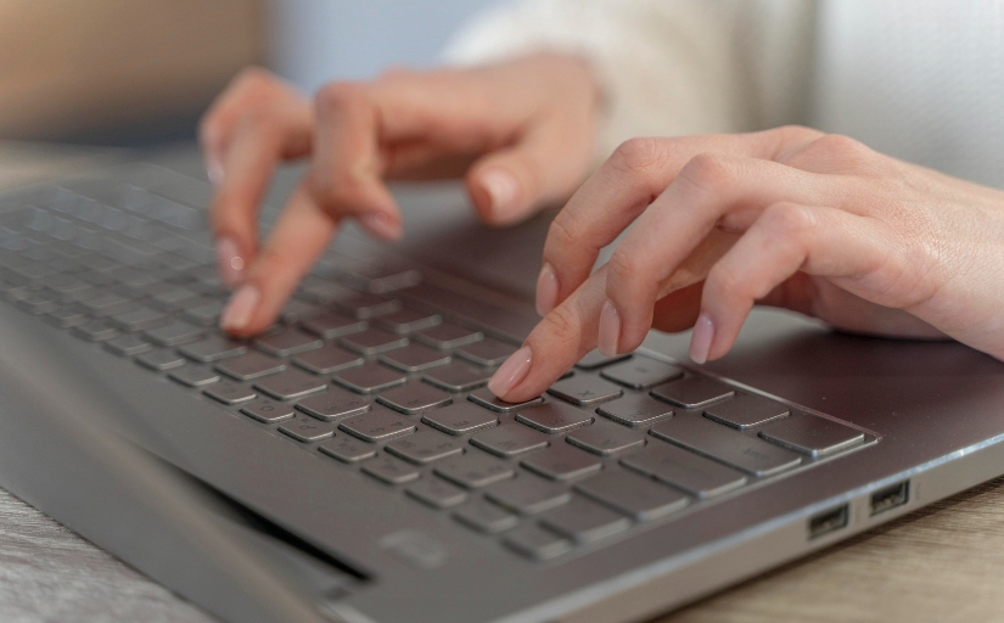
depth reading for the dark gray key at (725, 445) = 372 millimeters.
